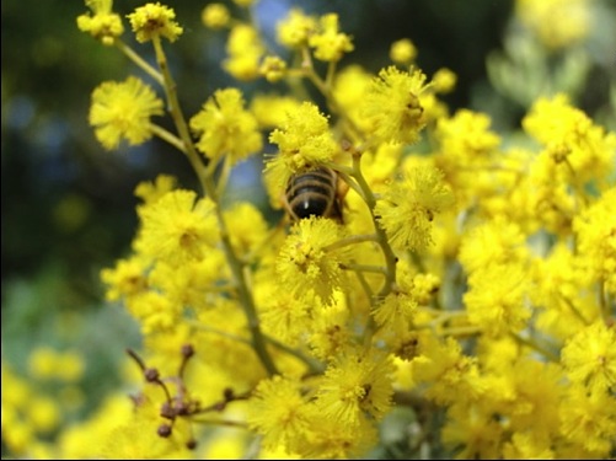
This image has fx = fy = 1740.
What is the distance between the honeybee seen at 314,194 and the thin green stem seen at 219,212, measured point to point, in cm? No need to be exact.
About 2 centimetres
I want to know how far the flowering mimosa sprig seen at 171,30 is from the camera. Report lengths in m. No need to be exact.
About 0.15 metres
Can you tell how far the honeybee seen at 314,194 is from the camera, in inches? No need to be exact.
About 6 inches
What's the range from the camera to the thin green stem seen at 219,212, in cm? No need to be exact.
About 17 centimetres
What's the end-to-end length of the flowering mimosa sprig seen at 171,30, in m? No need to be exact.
About 0.03 metres
